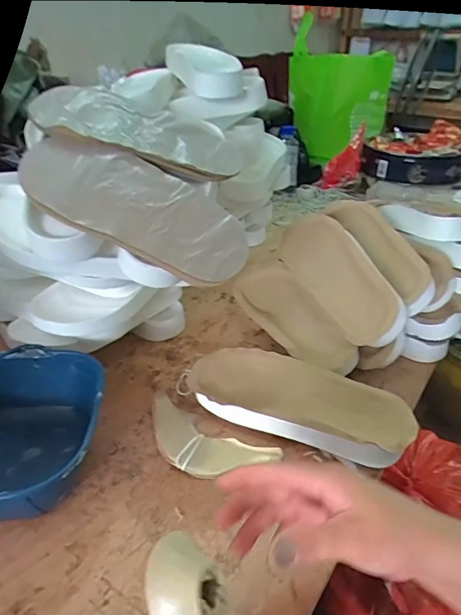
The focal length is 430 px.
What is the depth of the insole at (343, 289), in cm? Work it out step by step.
Opposite edges: (296, 222), (394, 340)
Real size ≈ 20.5 cm
Size in the image = √((394 − 296)² + (340 − 222)²) = 153 px
Depth = focal length × real size ÷ size in the image = 430 × 20.5 ÷ 153 = 57.6 cm
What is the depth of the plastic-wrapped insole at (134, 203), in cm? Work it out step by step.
Opposite edges: (26, 152), (246, 260)
Real size ≈ 25.0 cm
Size in the image = √((246 − 26)² + (260 − 152)²) = 245 px
Depth = focal length × real size ÷ size in the image = 430 × 25.0 ÷ 245 = 43.9 cm
